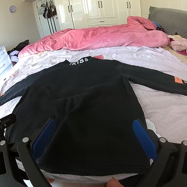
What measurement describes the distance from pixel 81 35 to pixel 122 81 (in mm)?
494

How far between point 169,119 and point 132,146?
0.127m

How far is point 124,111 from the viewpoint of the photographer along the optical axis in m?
0.217

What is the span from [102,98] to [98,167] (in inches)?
6.85

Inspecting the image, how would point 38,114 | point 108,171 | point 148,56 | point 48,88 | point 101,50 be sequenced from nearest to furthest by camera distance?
point 108,171 < point 38,114 < point 48,88 < point 148,56 < point 101,50

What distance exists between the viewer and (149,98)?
9.56 inches

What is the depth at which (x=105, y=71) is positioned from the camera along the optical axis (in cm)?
35.6

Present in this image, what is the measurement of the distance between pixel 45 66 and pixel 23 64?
1.120 feet

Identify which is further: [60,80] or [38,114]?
[60,80]

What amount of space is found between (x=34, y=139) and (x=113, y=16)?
2902mm

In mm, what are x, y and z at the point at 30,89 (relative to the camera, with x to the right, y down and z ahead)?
(-260, -16, 334)

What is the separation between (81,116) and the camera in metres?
0.225

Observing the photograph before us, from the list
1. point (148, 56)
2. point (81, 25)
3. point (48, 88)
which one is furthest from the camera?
point (81, 25)

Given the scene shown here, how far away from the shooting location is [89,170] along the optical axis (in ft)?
0.440

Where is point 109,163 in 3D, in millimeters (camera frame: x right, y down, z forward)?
(29, 129, 140)

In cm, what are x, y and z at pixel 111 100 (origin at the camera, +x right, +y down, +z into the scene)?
(4.8, 2.0, 24.9)

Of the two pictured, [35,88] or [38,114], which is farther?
[35,88]

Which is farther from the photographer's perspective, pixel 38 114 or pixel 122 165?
pixel 38 114

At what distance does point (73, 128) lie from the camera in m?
0.201

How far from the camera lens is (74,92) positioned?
30.1 cm

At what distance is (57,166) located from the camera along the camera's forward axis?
138 mm

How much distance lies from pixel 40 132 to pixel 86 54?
0.515 m

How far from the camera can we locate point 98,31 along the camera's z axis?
55.1 centimetres
